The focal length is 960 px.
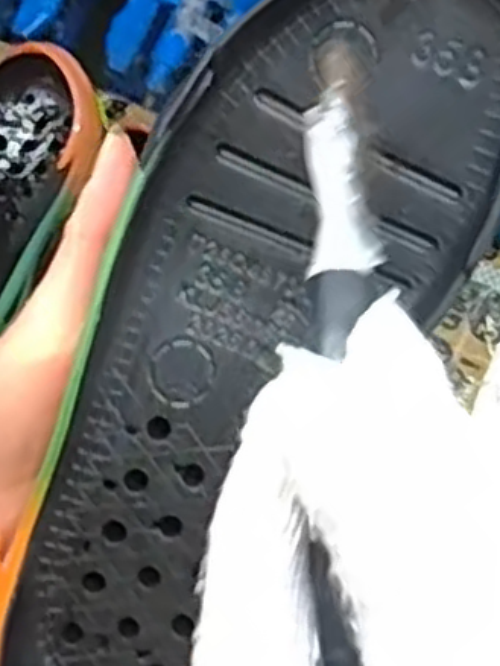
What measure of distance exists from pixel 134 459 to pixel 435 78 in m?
0.14

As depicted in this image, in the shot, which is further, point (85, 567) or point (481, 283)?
point (481, 283)

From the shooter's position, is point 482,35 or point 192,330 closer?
point 482,35

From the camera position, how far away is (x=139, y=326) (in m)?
0.28

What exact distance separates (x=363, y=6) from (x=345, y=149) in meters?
0.06

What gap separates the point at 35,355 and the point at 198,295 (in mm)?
50

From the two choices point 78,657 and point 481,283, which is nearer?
point 78,657

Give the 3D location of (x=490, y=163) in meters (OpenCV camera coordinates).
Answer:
(0.065, -0.046, 0.256)

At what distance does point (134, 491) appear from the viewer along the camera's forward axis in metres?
0.28

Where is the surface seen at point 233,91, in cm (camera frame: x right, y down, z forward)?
(-0.4, -6.8, 27.2)

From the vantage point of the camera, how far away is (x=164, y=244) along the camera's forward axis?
282 millimetres

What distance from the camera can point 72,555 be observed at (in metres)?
0.29

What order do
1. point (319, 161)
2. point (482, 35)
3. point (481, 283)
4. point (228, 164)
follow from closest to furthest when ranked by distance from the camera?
1. point (319, 161)
2. point (482, 35)
3. point (228, 164)
4. point (481, 283)

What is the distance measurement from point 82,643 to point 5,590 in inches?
1.19

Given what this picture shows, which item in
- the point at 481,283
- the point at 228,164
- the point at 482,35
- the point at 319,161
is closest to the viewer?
the point at 319,161

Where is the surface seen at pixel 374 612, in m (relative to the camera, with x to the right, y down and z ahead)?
(0.025, 0.056, 0.190)

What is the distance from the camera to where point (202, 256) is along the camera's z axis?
0.28 m

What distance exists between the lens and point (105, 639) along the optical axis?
0.29 meters

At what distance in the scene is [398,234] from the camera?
0.882 feet

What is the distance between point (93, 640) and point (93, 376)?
0.08m

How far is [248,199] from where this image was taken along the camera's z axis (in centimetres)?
28.3

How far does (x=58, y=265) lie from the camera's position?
0.29 metres

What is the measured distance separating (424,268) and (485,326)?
0.38 meters
